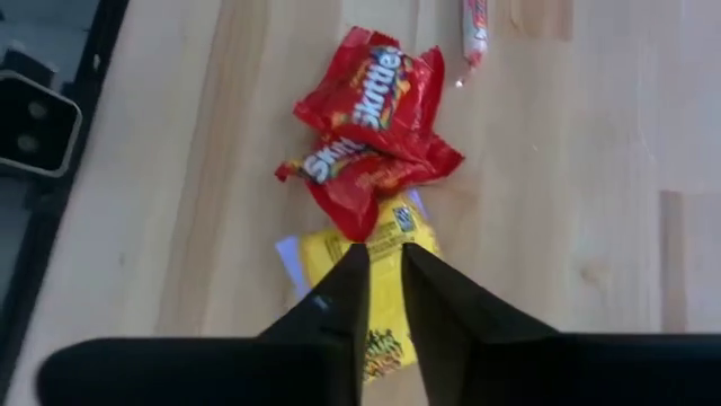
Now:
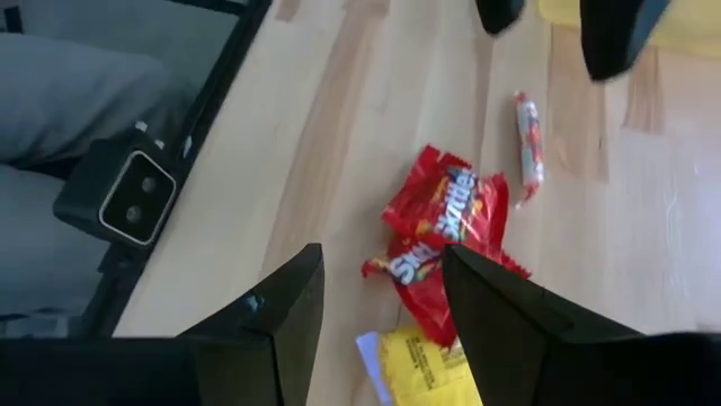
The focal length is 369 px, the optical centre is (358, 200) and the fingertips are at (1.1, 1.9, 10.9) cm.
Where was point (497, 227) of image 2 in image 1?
[429, 109]
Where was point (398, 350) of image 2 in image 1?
[317, 251]
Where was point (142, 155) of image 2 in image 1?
[17, 78]
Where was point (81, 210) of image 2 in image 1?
out of view
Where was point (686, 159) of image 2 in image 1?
[667, 10]
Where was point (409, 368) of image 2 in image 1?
[329, 267]
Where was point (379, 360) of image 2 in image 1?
[300, 263]
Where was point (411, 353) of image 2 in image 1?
[330, 253]
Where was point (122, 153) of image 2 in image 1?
out of view
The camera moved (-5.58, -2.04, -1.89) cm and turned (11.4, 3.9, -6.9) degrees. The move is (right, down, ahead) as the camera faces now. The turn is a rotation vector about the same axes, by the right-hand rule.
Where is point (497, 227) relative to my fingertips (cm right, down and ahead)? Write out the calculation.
Same point in image 1: (429, 109)
Lens distortion: small
Corrected for the turn = (429, 109) rotated by (-11.4, -3.9, 6.9) degrees = (407, 192)
Disparity in x = 407 - 497 = -90 px
Pixels from centre = 407 - 358 = 49 px
Depth = (focal length · move right - pixels from centre · move ahead) / disparity = (369 · (-5.58) - 49 · (-1.89)) / (-90) = (-2059.02 - (-92.61)) / (-90) = -1966.41 / (-90) = 21.8 cm
Right of the camera = (x - centre x) · depth / focal length = (497 - 358) · 21.8 / 369 = 8.2 cm
Down from the camera = (y - centre y) · depth / focal length = (227 - 200) · 21.8 / 369 = 1.6 cm
Offset = (right, down, depth) - fingertips = (8.2, 1.6, 21.8) - (1.1, 1.9, 10.9) = (7.1, -0.3, 10.9) cm
Would closing now pinch that exact spot? no
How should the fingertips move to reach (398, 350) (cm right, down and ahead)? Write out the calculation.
Same point in image 1: (317, 251)
Lens distortion: small
Corrected for the turn = (317, 251) rotated by (-11.4, -3.9, 6.9) degrees = (278, 323)
Disparity in x = 278 - 398 = -120 px
Pixels from centre = 278 - 358 = -80 px
Depth = (focal length · move right - pixels from centre · move ahead) / disparity = (369 · (-5.58) - (-80) · (-1.89)) / (-120) = (-2059.02 - 151.2) / (-120) = -2210.22 / (-120) = 18.4 cm
Right of the camera = (x - centre x) · depth / focal length = (398 - 358) · 18.4 / 369 = 2.0 cm
Down from the camera = (y - centre y) · depth / focal length = (350 - 200) · 18.4 / 369 = 7.5 cm
Offset = (right, down, depth) - fingertips = (2.0, 7.5, 18.4) - (1.1, 1.9, 10.9) = (0.9, 5.6, 7.5) cm
Would closing now pinch that exact spot? no
